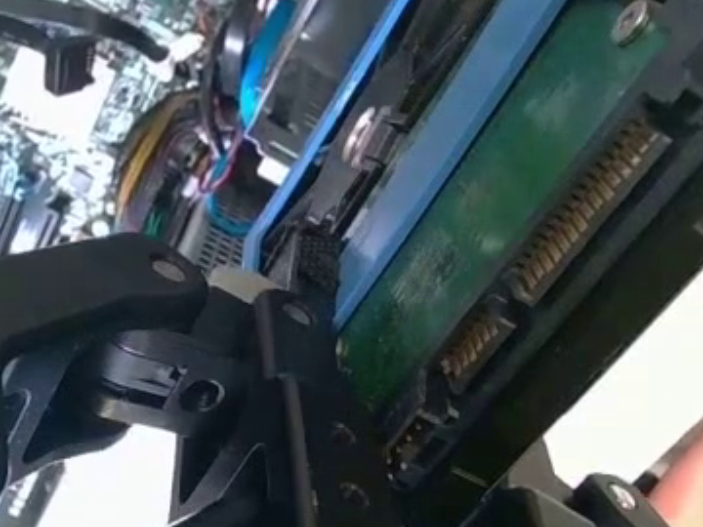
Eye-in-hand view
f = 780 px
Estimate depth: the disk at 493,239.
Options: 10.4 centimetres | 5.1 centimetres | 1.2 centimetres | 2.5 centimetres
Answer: 10.4 centimetres
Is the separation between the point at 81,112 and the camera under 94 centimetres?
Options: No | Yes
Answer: Yes
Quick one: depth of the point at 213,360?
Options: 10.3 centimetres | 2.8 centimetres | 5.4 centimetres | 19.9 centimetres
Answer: 10.3 centimetres
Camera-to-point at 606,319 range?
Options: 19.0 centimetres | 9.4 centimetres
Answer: 9.4 centimetres
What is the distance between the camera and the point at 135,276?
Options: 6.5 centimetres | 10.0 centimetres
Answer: 10.0 centimetres
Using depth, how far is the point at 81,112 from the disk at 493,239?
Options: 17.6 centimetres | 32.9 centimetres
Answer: 32.9 centimetres
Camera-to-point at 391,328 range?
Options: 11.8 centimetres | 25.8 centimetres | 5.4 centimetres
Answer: 11.8 centimetres
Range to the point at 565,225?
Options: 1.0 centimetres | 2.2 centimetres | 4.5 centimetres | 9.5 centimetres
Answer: 9.5 centimetres
